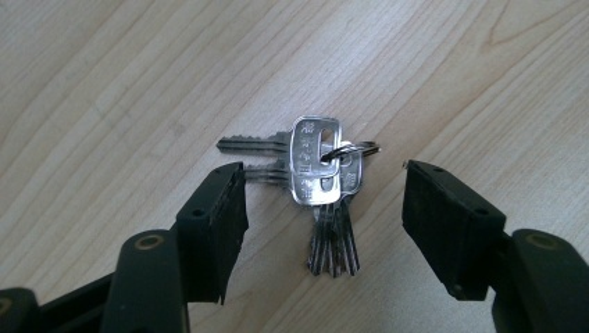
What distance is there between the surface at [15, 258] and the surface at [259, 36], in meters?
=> They're about 0.145 meters apart.
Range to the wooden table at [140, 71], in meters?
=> The camera is 0.132 meters from the wooden table at [140, 71].
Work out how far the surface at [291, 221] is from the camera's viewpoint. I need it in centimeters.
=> Around 12.5 centimeters.
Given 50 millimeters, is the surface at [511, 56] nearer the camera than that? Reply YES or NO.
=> NO
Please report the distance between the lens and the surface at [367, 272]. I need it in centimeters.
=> Approximately 12.2 centimeters.
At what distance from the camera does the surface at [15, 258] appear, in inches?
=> The depth is 5.2 inches.
